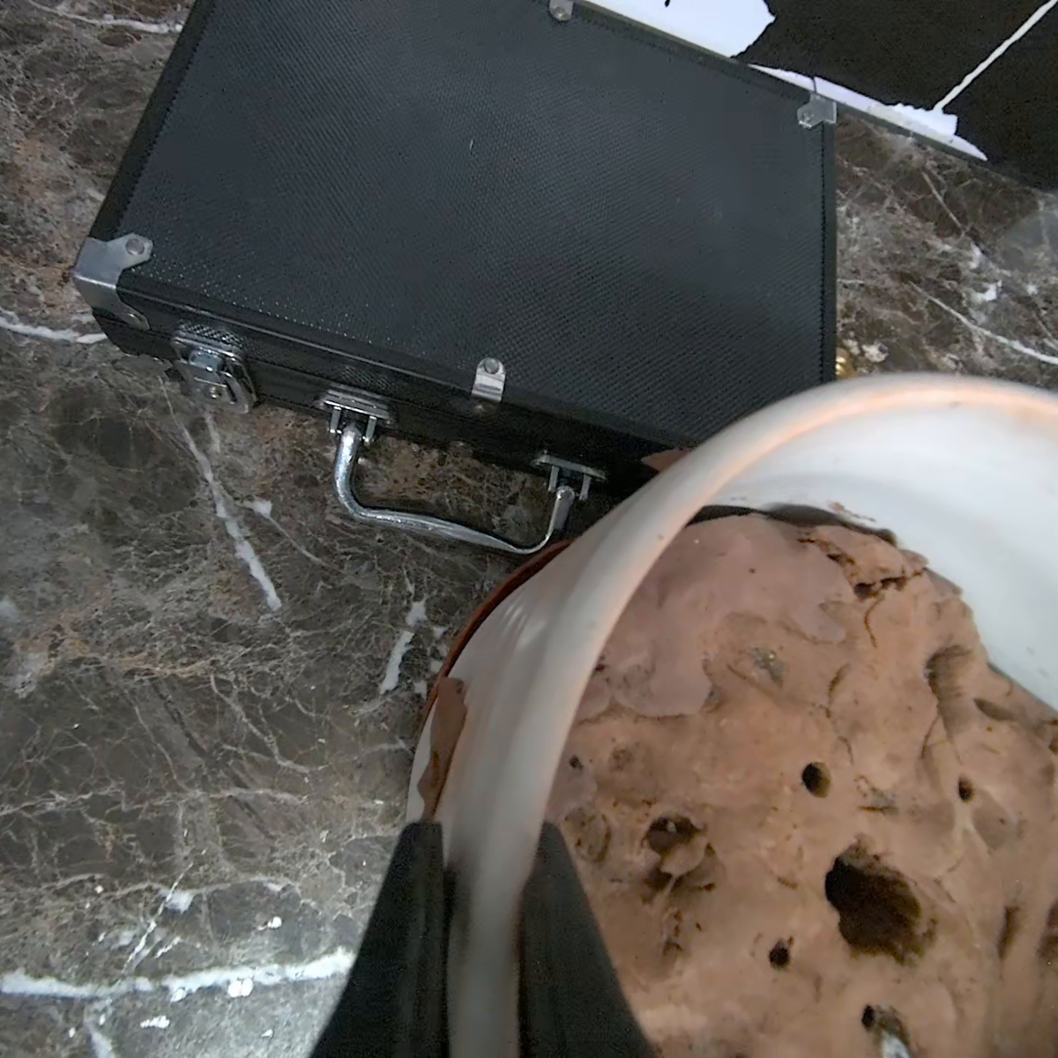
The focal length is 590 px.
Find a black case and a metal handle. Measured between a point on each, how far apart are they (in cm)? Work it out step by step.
Black case: at (418, 189), depth ≈ 23.8 cm
Metal handle: at (353, 435), depth ≈ 24.6 cm
Difference across the image ≈ 9.6 cm
Depth difference = 24.6 - 23.8 = 0.8 cm
Total distance = sqrt(difference across the image^2 + depth difference^2) = sqrt(9.6^2 + 0.8^2) = 9.6 cm
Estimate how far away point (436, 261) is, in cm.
23.2
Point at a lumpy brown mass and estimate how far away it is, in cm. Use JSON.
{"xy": [829, 809], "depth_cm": 12.2}
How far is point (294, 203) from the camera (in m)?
0.23
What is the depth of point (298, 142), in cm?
23.2
